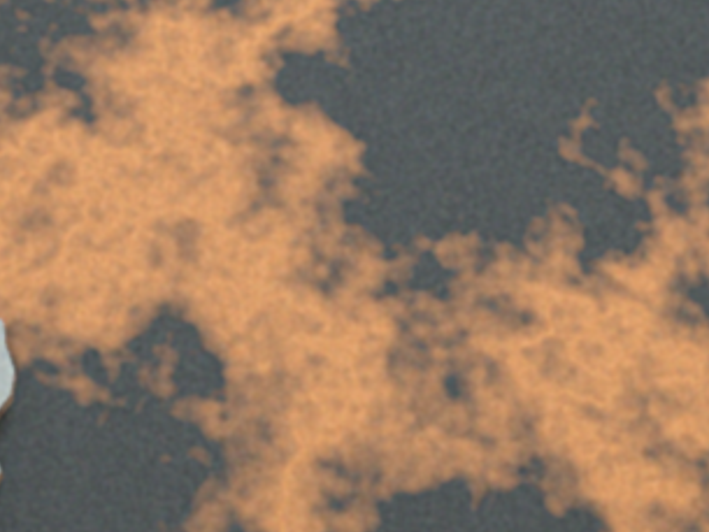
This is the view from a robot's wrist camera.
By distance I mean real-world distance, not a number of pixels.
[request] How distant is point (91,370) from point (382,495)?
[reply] 1.4 in
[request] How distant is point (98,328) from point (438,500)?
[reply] 1.7 in
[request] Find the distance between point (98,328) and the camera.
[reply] 6.6 in
